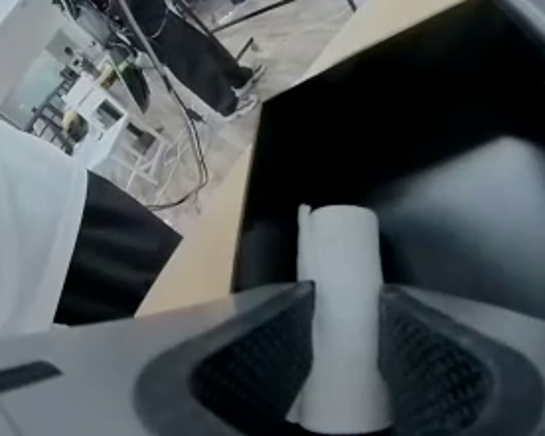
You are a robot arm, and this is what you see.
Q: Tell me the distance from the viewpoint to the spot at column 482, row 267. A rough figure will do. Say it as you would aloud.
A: One hundred ten millimetres
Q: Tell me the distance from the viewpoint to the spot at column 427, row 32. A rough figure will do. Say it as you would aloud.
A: Ninety-nine millimetres
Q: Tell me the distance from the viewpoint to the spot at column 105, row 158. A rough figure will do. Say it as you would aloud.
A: Two thousand one hundred fifty millimetres
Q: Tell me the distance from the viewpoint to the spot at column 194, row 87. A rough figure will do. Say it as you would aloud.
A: One thousand eight hundred sixty-seven millimetres
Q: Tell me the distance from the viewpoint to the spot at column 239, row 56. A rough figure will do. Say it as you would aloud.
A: Two thousand three hundred seventy-nine millimetres
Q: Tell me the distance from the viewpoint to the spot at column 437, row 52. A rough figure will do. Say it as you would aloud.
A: One hundred five millimetres
